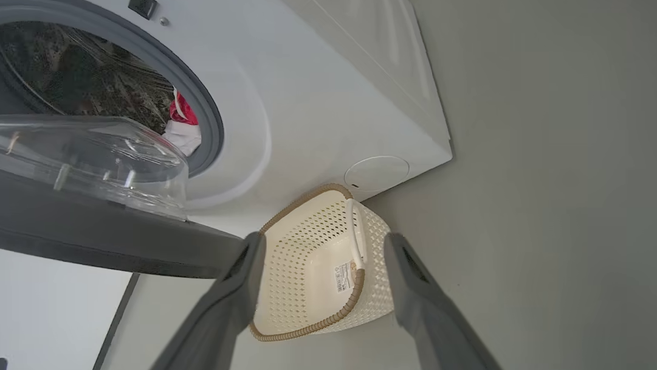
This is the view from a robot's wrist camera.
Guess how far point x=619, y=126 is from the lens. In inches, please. about 16.3 in
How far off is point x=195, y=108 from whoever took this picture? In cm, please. about 38.5 cm
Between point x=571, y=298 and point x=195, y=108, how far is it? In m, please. about 0.536 m
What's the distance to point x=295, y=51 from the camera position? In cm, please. about 32.4 cm
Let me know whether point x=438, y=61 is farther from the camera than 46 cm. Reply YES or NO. YES
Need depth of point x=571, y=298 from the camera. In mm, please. about 369 mm
